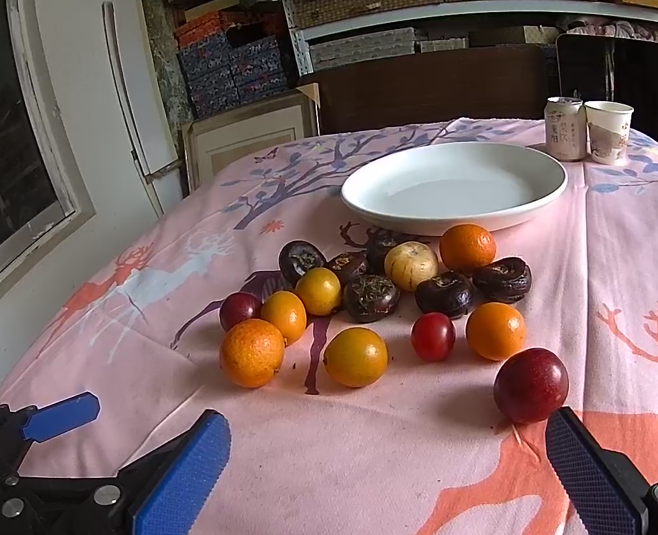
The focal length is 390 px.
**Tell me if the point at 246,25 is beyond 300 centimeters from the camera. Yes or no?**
no

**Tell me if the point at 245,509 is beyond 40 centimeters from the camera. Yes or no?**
no

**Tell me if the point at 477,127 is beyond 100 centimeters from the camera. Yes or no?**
no

